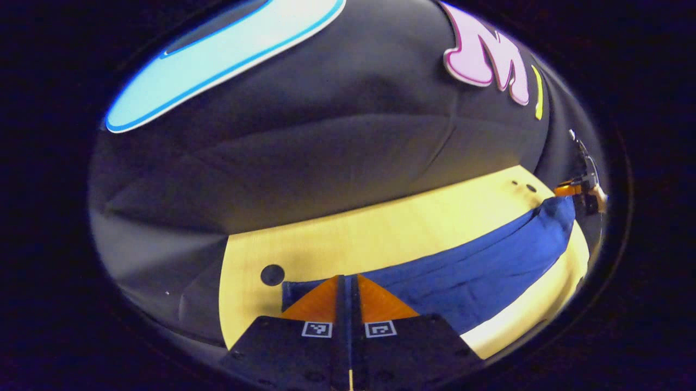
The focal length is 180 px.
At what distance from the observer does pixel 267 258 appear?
12.87 inches

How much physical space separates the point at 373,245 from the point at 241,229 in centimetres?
30.2

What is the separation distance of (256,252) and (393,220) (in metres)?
0.322

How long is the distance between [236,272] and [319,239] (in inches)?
8.51

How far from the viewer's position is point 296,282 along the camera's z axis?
27.8cm

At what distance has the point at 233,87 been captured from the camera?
0.318 ft

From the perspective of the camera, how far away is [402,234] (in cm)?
34.3

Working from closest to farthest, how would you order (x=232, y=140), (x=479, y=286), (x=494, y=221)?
1. (x=232, y=140)
2. (x=479, y=286)
3. (x=494, y=221)

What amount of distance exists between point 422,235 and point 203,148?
40.5cm

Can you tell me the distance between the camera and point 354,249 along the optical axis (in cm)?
33.1

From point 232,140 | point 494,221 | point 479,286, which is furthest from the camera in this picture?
point 494,221

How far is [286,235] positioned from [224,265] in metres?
0.184

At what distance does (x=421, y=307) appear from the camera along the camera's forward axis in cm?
21.1

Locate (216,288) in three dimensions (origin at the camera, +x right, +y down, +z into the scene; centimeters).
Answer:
(-29.6, 23.1, 25.8)

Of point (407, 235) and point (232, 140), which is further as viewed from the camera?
point (407, 235)

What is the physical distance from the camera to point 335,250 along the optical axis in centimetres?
33.3

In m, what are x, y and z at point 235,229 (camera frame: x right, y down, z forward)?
(-0.261, 0.081, 0.341)

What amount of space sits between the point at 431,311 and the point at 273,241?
1.173ft

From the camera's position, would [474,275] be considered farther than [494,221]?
No

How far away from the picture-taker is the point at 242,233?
381 millimetres

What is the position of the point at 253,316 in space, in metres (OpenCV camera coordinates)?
(-0.177, 0.251, 0.218)

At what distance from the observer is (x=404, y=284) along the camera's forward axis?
253 millimetres

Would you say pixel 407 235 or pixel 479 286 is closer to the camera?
pixel 479 286
